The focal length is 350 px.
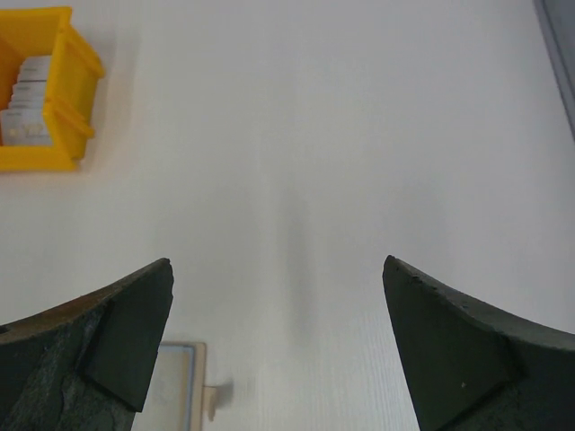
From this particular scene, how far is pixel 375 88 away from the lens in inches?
16.63

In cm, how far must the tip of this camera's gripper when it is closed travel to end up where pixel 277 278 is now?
22.5

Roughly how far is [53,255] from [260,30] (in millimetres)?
377

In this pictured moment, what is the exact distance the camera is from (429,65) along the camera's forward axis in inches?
16.75

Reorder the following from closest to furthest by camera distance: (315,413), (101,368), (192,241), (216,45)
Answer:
(101,368)
(315,413)
(192,241)
(216,45)

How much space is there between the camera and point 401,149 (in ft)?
1.306

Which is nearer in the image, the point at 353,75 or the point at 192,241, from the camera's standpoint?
the point at 192,241

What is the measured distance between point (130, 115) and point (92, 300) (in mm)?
405

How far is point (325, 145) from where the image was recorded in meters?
0.407

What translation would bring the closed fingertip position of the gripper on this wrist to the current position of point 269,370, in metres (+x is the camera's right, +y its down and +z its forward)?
(-0.013, 0.130, 0.196)

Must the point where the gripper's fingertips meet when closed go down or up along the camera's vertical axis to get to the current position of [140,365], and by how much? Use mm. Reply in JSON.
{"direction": "down", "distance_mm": 28}

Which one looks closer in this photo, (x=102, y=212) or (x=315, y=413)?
(x=315, y=413)

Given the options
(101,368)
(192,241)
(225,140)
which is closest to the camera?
(101,368)

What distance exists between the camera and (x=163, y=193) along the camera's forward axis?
0.408 m

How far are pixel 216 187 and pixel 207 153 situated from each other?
0.046 metres

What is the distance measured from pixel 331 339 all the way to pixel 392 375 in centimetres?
6.5

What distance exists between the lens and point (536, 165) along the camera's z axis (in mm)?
380

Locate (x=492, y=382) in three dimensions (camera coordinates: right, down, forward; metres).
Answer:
(0.043, 0.034, 0.073)

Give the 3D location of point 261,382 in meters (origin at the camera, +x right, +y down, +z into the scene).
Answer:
(-0.025, 0.160, 0.343)

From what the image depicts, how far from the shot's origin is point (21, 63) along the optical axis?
1.481ft

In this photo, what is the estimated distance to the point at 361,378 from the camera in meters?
0.337

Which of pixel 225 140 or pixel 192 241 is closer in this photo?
pixel 192 241

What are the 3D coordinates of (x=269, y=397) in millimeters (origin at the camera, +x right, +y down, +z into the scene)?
(-17, 173, 339)

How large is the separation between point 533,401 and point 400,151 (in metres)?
0.362

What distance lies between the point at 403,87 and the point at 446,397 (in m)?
0.397

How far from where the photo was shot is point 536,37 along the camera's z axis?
16.67 inches

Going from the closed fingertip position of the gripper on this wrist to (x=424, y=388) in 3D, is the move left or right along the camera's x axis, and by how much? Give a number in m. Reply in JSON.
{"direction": "right", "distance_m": 0.046}
